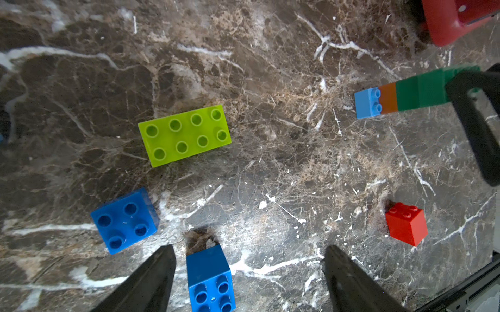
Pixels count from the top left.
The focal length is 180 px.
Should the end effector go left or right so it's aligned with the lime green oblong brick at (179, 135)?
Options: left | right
left
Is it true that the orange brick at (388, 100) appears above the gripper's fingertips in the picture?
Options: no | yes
yes
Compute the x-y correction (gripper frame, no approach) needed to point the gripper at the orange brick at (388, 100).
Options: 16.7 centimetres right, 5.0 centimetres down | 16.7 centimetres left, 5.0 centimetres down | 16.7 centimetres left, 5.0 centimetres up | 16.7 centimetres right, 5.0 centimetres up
16.7 centimetres right, 5.0 centimetres up
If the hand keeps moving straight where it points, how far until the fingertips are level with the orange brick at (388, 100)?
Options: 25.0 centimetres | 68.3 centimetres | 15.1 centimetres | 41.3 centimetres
15.1 centimetres
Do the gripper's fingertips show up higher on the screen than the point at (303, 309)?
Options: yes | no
yes
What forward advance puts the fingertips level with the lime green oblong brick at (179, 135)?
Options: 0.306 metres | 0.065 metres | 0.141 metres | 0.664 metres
0.065 metres
